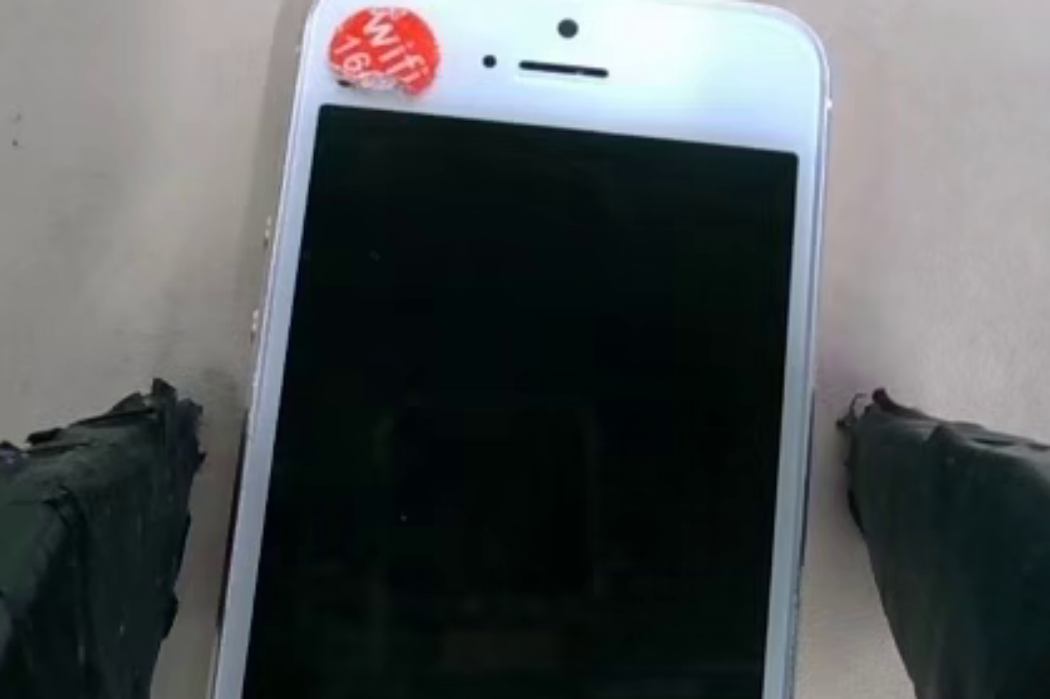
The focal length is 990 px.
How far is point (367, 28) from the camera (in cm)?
10.5
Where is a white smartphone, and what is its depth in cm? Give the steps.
Location: (527, 517)
Edge pixels: (244, 463), (806, 500)
Apparent span = √((806 − 244)² + (500 − 463)²) = 563 px
Physical span ≈ 5.6 cm
Depth = focal length × physical span / apparent span = 990 × 5.6 / 563 = 9.8 cm
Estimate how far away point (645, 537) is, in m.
0.096
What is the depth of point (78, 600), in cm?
6.9
